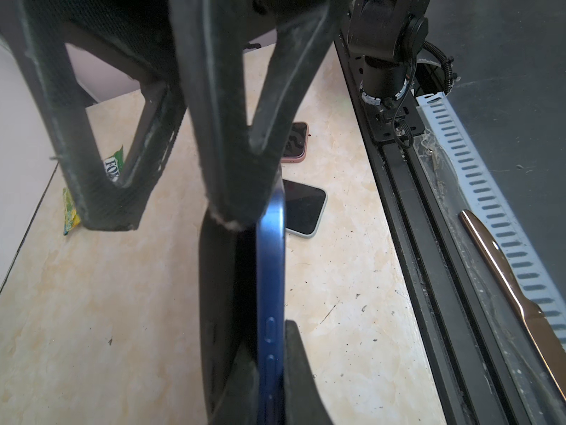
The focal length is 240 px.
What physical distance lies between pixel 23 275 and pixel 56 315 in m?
0.143

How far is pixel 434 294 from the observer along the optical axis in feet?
0.911

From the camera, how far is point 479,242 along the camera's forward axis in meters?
0.282

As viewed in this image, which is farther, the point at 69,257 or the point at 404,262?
the point at 69,257

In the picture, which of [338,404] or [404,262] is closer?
[338,404]

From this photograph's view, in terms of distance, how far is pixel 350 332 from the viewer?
0.924 ft

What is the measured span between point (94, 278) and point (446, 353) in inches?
19.97

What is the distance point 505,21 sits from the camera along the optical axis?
40.7 cm

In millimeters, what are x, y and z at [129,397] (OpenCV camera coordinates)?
(-200, 223, 303)

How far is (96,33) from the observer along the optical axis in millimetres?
71

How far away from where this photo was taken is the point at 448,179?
0.323 metres

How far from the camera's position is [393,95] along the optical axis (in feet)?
1.216

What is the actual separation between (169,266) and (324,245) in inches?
9.50

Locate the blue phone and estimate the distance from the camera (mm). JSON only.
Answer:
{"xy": [271, 275], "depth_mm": 62}

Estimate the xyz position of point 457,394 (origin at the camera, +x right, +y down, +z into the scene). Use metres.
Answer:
(0.164, 0.160, 0.244)

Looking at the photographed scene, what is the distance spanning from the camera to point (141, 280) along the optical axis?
1.210 feet

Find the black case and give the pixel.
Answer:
(218, 280)

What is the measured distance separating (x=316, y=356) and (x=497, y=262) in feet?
0.705

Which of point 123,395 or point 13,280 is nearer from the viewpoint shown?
point 123,395
